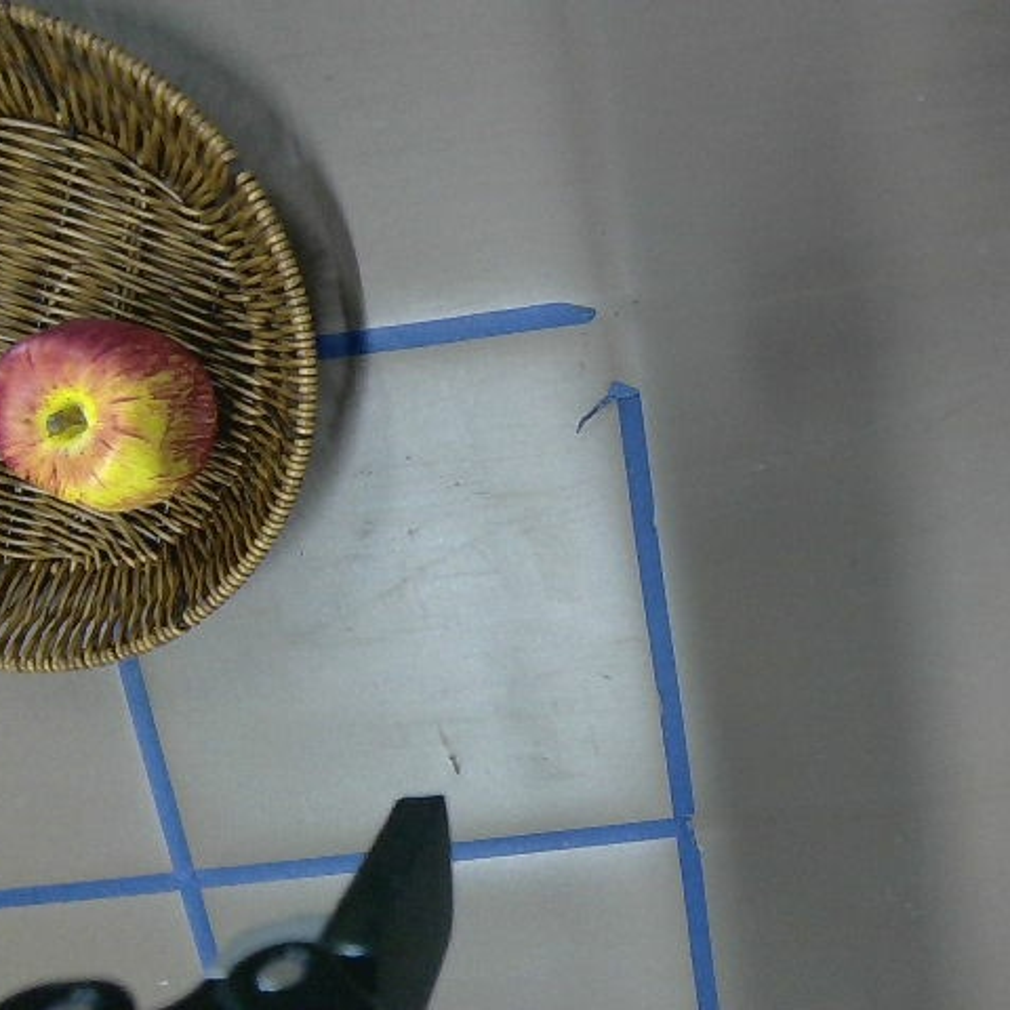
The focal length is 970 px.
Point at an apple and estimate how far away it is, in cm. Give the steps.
Location: (102, 409)
Opposite edges: (101, 320), (101, 510)
Span in pixels = 510 − 320 = 190 px
Physical span ≈ 7.0 cm
Distance = focal length × physical span ÷ span in pixels = 970 × 7.0 ÷ 190 = 35.7 cm
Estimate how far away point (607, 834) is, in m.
0.445
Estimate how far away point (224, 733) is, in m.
0.435
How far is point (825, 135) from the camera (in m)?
0.378
